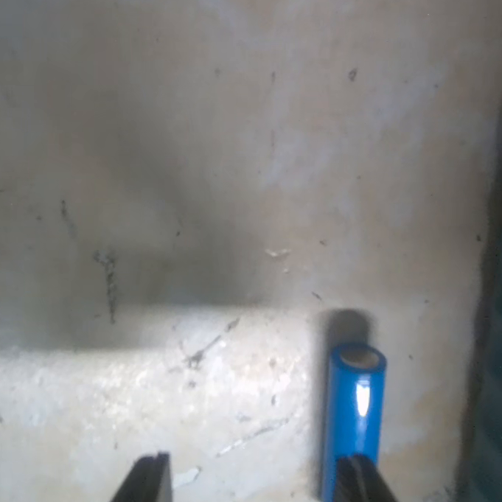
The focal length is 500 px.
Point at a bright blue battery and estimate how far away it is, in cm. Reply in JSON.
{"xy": [354, 360], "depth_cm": 12.1}
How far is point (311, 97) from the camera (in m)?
0.113
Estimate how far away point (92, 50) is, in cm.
10.2
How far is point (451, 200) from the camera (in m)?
0.126
